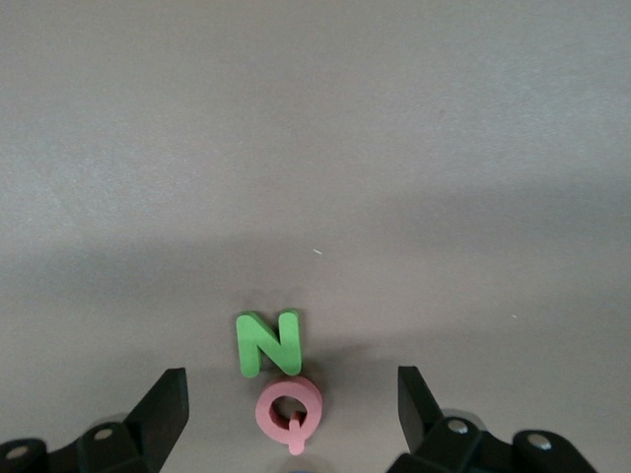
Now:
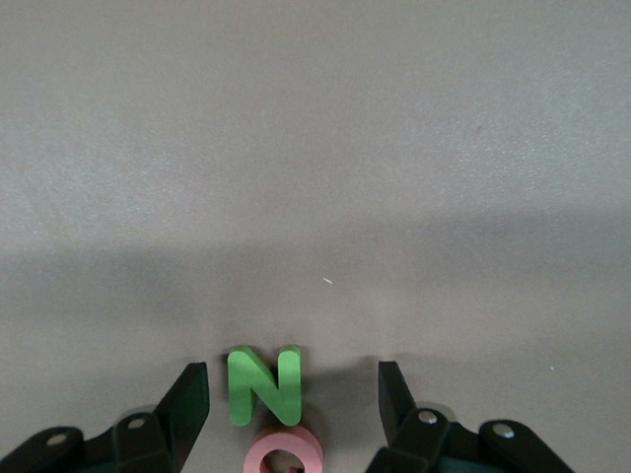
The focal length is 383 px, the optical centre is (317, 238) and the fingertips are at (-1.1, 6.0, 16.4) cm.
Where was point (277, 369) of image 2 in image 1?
[278, 329]
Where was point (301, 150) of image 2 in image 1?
[288, 140]
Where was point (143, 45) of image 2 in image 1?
[145, 56]
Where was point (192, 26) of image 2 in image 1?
[187, 35]
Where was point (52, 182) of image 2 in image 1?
[76, 181]
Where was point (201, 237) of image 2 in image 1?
[207, 221]
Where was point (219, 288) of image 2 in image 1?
[225, 263]
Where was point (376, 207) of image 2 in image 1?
[356, 186]
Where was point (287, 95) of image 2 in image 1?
[272, 92]
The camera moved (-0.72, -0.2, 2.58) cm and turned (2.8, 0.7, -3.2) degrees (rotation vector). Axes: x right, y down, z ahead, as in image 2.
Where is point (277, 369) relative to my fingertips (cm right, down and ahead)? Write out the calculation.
In image 1: (278, 329)
Lens distortion: small
Corrected for the turn = (278, 329) rotated by (-2.8, -0.7, 3.2) degrees = (267, 347)
Disparity in y = 347 - 369 = -22 px
Pixels from centre = 347 - 238 = 109 px
Depth = (focal length * move down - pixels from centre * move ahead) / disparity = (383 * (-0.2) - 109 * 2.58) / (-22) = (-76.6 - 281.22) / (-22) = -357.82 / (-22) = 16.3 cm
Right of the camera = (x - centre x) * depth / focal length = (277 - 317) * 16.3 / 383 = -1.7 cm
Down from the camera = (y - centre y) * depth / focal length = (369 - 238) * 16.3 / 383 = 5.6 cm
From the fingertips = (right, down, depth) - fingertips = (-1.7, 5.6, 16.3) - (-1.1, 6.0, 16.4) = (-0.6, -0.4, -0.1) cm
Would the fingertips close on that exact spot? yes
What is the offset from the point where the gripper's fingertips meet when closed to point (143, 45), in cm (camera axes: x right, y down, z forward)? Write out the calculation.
In image 1: (145, 56)
Lens distortion: small
Corrected for the turn = (145, 56) rotated by (-2.8, -0.7, 3.2) degrees = (153, 68)
Disparity in y = 68 - 45 = 23 px
Pixels from centre = 68 - 238 = -170 px
Depth = (focal length * move down - pixels from centre * move ahead) / disparity = (383 * (-0.2) - (-170) * 2.58) / 23 = (-76.6 - (-438.6)) / 23 = 362 / 23 = 15.7 cm
Right of the camera = (x - centre x) * depth / focal length = (143 - 317) * 15.7 / 383 = -7.1 cm
Down from the camera = (y - centre y) * depth / focal length = (45 - 238) * 15.7 / 383 = -7.9 cm
From the fingertips = (right, down, depth) - fingertips = (-7.1, -7.9, 15.7) - (-1.1, 6.0, 16.4) = (-6.0, -13.9, -0.7) cm
Would the fingertips close on that exact spot? no
